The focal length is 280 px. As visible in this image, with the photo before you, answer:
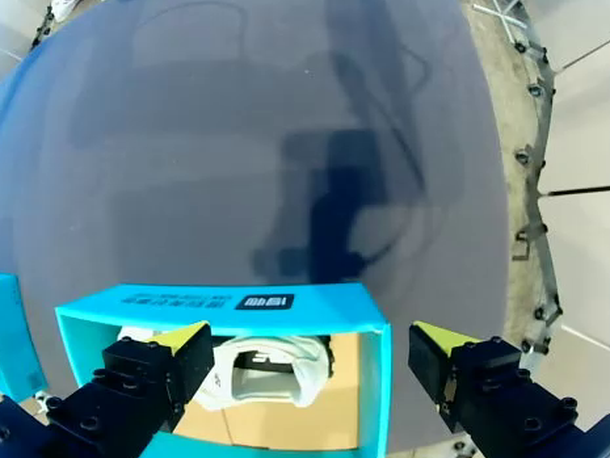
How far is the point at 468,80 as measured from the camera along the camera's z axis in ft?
1.07

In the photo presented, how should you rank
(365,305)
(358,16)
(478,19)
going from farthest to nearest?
(478,19), (358,16), (365,305)

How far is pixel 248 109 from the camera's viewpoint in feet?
1.13

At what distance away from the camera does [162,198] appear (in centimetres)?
35.4

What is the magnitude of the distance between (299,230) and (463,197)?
0.23 meters

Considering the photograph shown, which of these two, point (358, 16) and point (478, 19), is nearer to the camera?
point (358, 16)

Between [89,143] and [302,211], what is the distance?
0.39 metres

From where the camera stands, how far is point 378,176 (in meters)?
0.34

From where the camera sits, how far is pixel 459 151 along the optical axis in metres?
0.33

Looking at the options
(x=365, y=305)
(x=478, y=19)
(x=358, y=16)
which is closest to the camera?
(x=365, y=305)

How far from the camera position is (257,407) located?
1.157 ft

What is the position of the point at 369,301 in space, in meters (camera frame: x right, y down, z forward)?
(0.063, 0.072, 0.264)

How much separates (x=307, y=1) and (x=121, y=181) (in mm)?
409

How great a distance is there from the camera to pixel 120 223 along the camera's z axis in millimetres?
359

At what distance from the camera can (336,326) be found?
208 millimetres

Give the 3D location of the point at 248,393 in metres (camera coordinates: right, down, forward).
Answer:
(-0.064, 0.183, 0.266)

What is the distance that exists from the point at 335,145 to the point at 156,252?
288 millimetres

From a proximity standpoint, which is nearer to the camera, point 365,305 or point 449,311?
point 365,305

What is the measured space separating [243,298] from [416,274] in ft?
0.72

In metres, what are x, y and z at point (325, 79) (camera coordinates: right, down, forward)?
(0.028, -0.203, 0.338)

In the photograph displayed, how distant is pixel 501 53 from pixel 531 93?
0.937ft

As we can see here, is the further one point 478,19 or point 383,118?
point 478,19

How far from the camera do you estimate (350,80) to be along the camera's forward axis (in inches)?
13.25
